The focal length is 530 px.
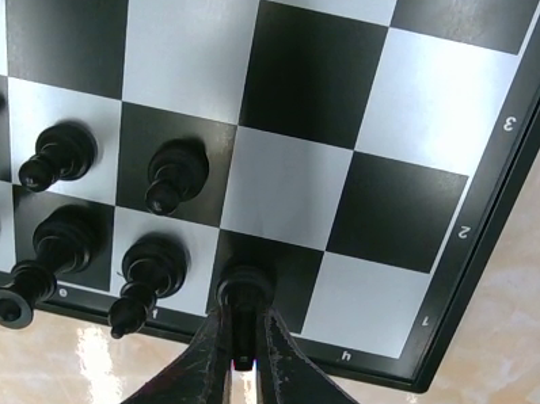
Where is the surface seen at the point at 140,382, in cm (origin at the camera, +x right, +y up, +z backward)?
(-5.2, -7.3, -20.7)

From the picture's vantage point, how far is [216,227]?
0.511 feet

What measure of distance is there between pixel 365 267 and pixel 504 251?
0.05 meters

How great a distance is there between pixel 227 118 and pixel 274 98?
0.045 ft

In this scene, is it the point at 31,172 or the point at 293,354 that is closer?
the point at 293,354

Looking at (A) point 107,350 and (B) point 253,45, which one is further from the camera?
(A) point 107,350

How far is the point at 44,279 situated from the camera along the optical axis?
0.452 ft

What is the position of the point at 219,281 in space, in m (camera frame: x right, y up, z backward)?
(-0.016, -0.025, -0.163)

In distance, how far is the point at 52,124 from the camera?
147mm

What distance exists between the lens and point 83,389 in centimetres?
21.2

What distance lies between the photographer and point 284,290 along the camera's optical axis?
0.534 ft

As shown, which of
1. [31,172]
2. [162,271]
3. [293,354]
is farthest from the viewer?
[162,271]

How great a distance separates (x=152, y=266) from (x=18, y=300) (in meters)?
0.04

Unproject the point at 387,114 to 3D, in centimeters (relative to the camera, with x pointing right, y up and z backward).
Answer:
(3.0, 2.2, -13.8)

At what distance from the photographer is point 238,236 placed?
0.16 metres

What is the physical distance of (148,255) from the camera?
6.08 inches

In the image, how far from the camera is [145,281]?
0.489 feet

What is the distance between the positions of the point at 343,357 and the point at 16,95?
12.5cm

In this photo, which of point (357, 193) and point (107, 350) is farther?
point (107, 350)

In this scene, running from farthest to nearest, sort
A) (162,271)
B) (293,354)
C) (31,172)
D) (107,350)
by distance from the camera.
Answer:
(107,350)
(162,271)
(31,172)
(293,354)

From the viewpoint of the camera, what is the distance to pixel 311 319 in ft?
0.55

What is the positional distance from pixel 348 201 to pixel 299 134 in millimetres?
23

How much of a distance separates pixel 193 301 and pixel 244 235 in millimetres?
30
